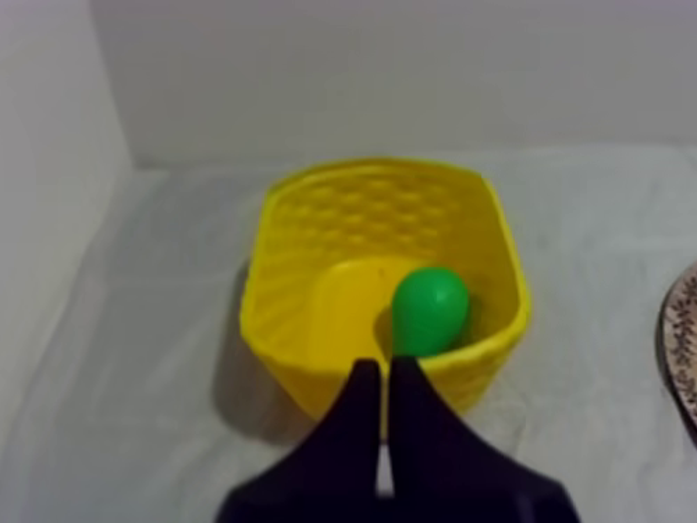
Question: Work out how far the pear seen at <429, 309> is from the camera's viewpoint. [centimetres] Use a full sentence.
Answer: Seen from the camera, the pear seen at <429, 309> lies at a depth of 41.6 cm.

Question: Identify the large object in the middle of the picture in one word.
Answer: Basket

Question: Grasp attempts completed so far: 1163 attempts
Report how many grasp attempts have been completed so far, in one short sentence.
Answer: 1163 grasp attempts have been completed so far.

Question: distance between point <674, 249> and the yellow basket seen at <267, 251>, in centimetres? Use a full sentence.
Answer: Between point <674, 249> and the yellow basket seen at <267, 251>, the distance is 43.2 cm.

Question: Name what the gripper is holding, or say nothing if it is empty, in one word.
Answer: Nothing

Question: How far away does the yellow basket seen at <267, 251> sit from the point where this was shot, in centimetres? Use a full sentence.
Answer: The yellow basket seen at <267, 251> lies at roughly 43.3 cm from the camera.

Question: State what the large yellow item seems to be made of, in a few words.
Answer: Molded plastic

